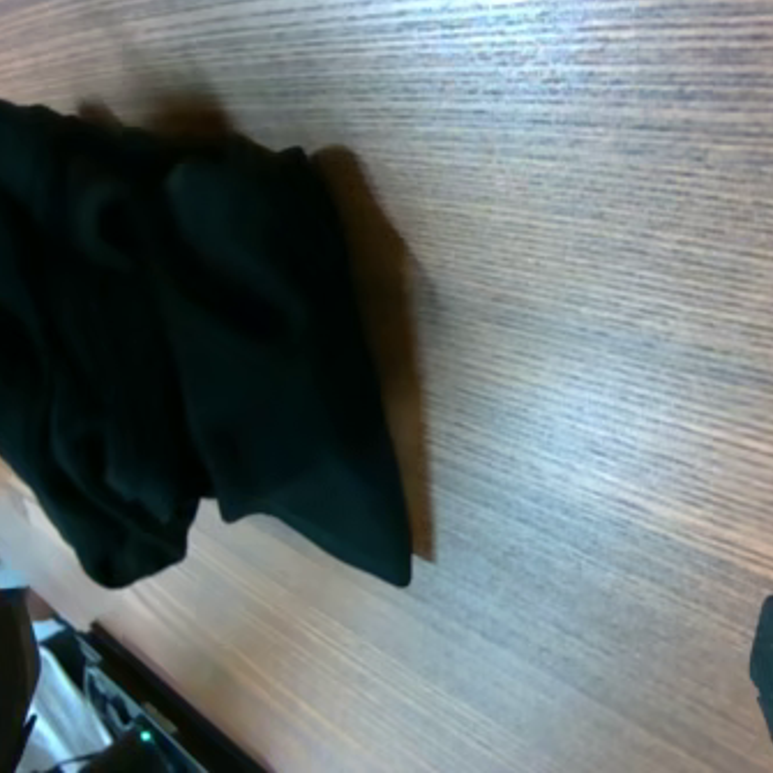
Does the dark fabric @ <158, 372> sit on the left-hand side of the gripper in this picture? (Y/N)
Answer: Y
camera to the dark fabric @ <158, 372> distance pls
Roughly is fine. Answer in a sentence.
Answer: I'd say 243 millimetres.
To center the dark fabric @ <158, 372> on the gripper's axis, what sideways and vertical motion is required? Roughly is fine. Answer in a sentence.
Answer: Go 83 millimetres left and 35 millimetres down.
